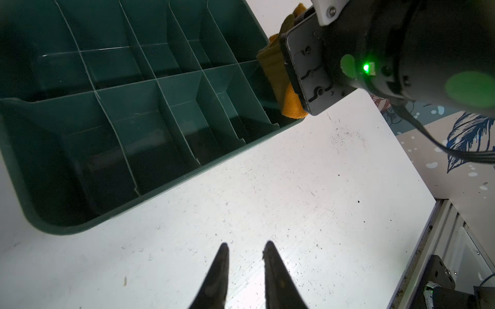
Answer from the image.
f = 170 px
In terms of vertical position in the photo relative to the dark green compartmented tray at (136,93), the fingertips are further down.
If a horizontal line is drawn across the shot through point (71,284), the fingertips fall above it.
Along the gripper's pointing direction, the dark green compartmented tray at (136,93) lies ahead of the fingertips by 15 cm.
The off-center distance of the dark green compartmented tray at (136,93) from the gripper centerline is 13 cm left.
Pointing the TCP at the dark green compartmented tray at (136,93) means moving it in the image up.
